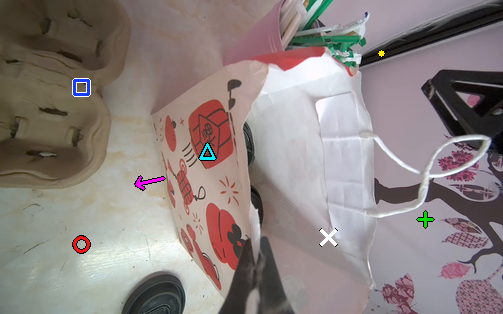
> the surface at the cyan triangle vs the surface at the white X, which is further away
The surface at the white X
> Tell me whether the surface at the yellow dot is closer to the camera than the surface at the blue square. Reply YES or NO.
NO
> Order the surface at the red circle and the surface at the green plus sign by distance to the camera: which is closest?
The surface at the red circle
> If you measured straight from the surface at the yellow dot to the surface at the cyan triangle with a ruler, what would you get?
87.6 cm
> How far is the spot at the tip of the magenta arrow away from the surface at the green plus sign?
81.8 cm
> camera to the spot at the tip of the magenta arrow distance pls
27.4 cm
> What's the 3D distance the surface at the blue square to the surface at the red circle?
19.6 cm
